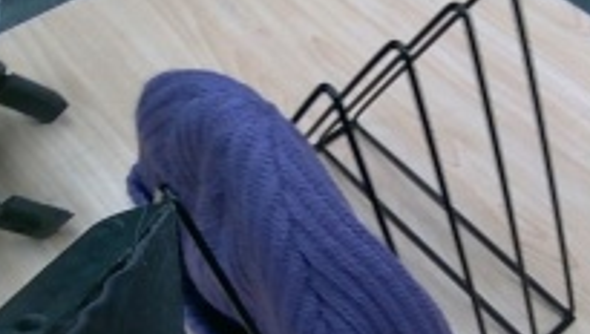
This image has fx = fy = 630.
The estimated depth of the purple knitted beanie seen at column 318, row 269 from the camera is 19.2 cm.
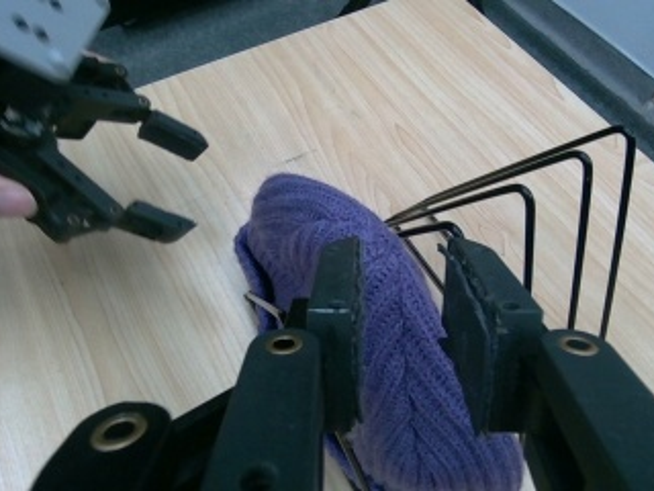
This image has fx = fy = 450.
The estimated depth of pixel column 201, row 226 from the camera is 36.0 cm.
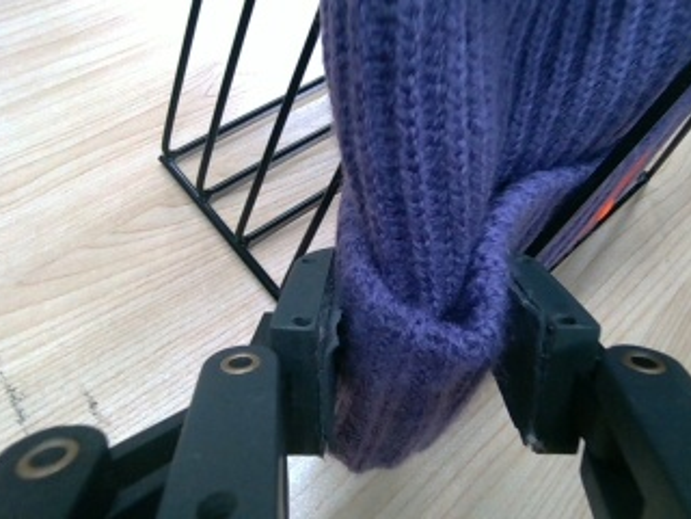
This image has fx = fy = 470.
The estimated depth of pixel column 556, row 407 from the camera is 6.8 cm.
